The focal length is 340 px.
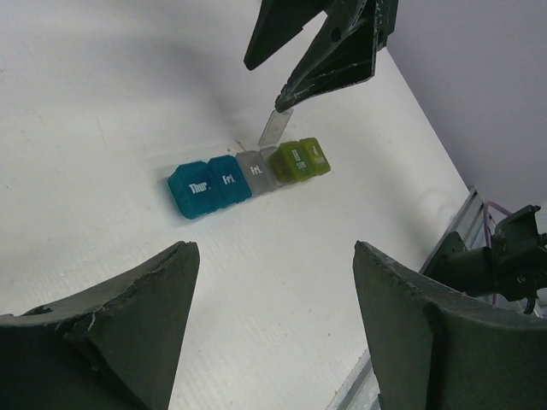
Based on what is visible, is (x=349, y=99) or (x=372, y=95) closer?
(x=349, y=99)

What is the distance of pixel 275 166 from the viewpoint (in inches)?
11.95

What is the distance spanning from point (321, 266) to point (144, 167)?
185mm

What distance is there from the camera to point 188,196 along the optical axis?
0.236 meters

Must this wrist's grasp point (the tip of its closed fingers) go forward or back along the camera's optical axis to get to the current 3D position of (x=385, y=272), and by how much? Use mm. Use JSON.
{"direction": "back", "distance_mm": 45}

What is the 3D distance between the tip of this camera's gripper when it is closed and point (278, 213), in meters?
0.168

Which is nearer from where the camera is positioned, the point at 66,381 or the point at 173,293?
the point at 66,381

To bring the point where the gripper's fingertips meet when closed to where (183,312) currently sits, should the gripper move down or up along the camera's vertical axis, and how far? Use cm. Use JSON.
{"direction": "down", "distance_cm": 2.2}

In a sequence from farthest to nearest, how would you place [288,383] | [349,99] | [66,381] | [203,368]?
[349,99] > [288,383] > [203,368] > [66,381]

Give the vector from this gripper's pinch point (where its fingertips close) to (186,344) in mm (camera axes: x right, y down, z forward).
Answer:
(-58, 73, 73)

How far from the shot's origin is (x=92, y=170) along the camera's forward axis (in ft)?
0.739

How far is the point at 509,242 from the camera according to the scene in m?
0.387

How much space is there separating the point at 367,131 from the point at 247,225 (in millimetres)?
279

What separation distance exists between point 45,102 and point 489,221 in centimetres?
74.7

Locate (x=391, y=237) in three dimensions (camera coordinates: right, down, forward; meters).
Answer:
(0.148, 0.037, 0.422)

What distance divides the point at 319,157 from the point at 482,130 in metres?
0.480

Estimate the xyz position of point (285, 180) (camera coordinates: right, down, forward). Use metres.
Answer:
(0.010, -0.026, 0.311)

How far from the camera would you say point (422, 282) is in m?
0.096

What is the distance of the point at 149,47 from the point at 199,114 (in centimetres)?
7.3

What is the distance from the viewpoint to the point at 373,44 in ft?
0.754

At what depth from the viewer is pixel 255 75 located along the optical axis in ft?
1.212

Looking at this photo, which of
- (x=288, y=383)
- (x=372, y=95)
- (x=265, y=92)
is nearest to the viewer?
(x=288, y=383)

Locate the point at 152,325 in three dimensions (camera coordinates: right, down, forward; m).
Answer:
(-0.036, 0.035, 0.099)

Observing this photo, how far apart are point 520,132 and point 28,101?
73.6 cm

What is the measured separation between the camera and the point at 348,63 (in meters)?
0.247

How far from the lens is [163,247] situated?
237 millimetres

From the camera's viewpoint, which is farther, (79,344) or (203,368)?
(203,368)
